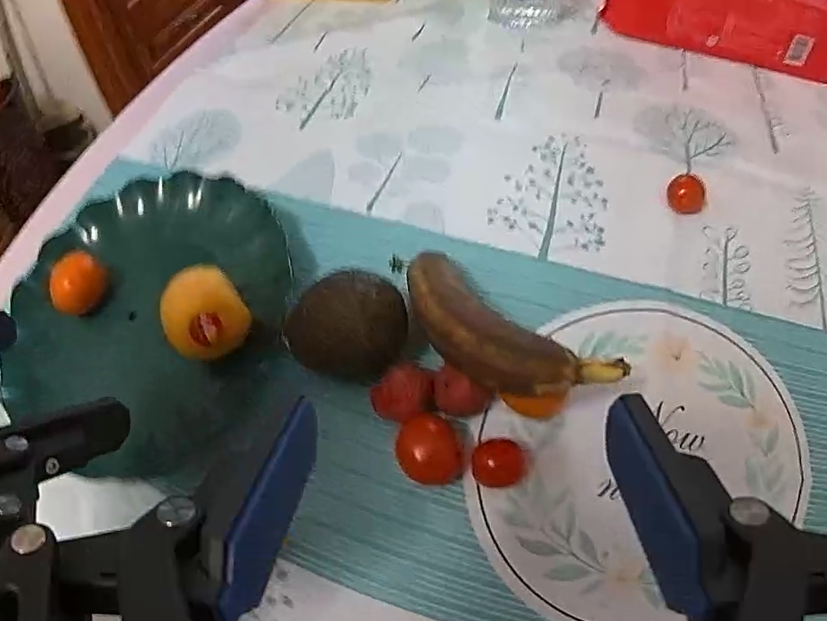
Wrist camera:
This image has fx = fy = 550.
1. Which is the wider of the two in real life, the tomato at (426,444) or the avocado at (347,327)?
avocado
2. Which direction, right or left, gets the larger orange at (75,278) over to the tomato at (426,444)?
right
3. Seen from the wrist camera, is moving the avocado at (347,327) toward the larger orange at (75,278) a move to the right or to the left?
left
